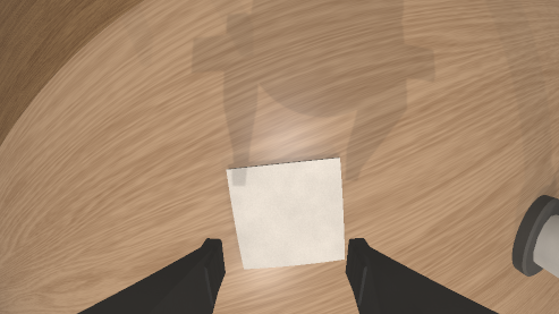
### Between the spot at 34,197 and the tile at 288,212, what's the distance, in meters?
0.264 meters.

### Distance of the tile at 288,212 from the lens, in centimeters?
15.3 centimeters.

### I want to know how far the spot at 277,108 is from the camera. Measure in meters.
0.150 meters.

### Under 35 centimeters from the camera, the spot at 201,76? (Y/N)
Y.

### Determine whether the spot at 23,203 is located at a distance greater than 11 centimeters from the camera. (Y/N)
Y.

